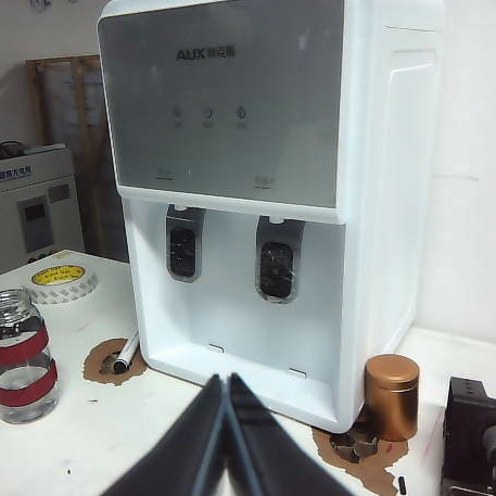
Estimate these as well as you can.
(1) For the quickest grab of the copper can at pixel (x=391, y=397), should the gripper parked at the right or left edge of the picture be used?
[a] right [b] left
Solution: [a] right
(2) A robot computes the horizontal offset from the dispenser at pixel (x=264, y=192) to the copper can at pixel (x=391, y=397) in image pixels, with x increasing rightward. Is that offset positive or negative?
[a] positive [b] negative
Solution: [a] positive
